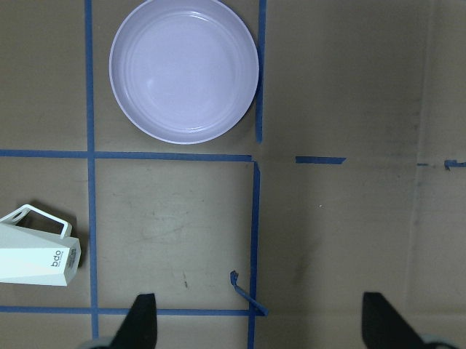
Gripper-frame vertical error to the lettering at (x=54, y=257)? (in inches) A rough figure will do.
3 down
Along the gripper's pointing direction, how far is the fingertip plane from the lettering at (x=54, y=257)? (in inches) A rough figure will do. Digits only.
10
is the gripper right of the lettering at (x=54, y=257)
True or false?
true
